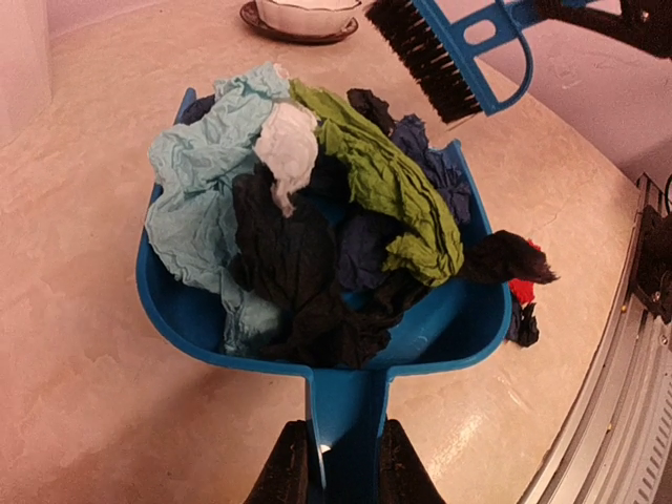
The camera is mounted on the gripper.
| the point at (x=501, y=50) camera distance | 21in |
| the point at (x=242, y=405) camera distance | 7in |
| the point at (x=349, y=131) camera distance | 5in |
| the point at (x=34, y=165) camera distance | 9in |
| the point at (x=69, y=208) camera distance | 9in |
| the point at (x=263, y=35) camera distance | 16in |
